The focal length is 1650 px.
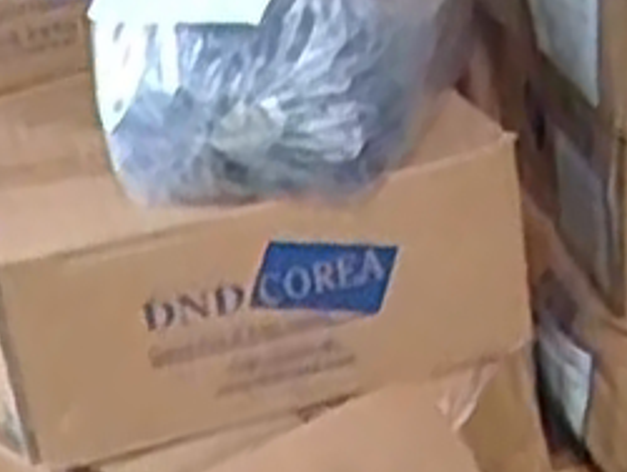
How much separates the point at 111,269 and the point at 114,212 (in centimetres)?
7.7

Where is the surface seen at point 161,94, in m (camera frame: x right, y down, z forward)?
(-0.088, -0.082, 0.951)

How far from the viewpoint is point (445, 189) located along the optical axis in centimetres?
98.4

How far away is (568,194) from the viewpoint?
45.70 inches

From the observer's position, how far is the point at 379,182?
96.4 centimetres

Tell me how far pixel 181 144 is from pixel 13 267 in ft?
0.40

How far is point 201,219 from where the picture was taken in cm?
94.2

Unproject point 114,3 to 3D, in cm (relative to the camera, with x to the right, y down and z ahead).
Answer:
(-11.9, -13.8, 97.7)

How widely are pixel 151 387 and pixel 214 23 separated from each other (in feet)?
0.73

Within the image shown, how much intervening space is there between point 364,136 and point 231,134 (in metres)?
0.08

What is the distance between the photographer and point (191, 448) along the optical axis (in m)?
1.01

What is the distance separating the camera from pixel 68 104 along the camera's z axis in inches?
45.39

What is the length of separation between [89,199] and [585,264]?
1.131 feet

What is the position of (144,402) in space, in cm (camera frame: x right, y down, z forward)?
(-10.3, 10.1, 99.4)

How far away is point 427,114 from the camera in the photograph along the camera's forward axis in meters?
1.10

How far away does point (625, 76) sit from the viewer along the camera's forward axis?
111.1cm

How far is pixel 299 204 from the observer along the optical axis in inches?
37.50

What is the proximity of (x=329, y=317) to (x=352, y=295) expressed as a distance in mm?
20
